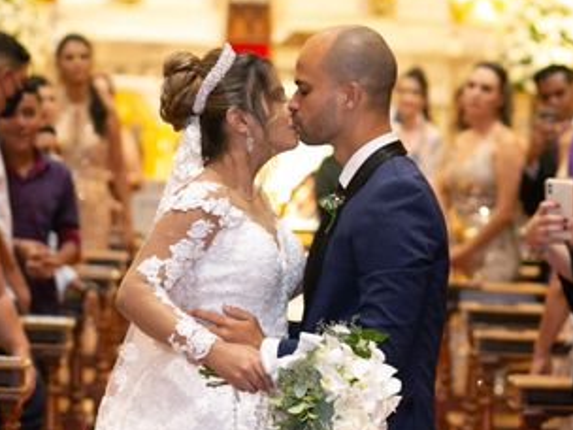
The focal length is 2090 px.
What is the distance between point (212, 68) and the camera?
4795mm

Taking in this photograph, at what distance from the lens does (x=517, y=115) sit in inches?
655

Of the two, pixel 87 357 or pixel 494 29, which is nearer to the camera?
pixel 87 357

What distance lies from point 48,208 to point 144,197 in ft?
20.7

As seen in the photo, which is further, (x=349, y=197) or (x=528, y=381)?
(x=528, y=381)

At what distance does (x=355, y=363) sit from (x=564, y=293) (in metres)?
2.35

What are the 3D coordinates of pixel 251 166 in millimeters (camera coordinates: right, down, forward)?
(-81, -111, 4838)

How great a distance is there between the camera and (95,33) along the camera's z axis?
1667cm

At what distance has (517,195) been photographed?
380 inches

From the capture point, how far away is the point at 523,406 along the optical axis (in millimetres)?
6456

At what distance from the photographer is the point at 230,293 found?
187 inches

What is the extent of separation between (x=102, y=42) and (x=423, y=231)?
1251cm

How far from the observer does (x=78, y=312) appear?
351 inches

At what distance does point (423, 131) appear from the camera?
1102 cm

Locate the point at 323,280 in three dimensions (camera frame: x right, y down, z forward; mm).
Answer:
(77, 136, 4391)

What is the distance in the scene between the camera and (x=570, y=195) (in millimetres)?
5892

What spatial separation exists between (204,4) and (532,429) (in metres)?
10.9

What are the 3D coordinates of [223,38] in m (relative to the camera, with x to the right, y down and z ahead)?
(-0.51, -1.43, 16.96)

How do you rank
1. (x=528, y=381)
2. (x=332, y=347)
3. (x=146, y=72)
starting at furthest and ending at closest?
(x=146, y=72), (x=528, y=381), (x=332, y=347)

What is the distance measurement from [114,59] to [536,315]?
8535mm

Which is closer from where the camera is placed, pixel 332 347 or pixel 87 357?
pixel 332 347

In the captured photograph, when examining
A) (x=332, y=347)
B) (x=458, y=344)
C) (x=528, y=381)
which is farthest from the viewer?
(x=458, y=344)

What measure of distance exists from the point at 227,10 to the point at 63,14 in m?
1.33
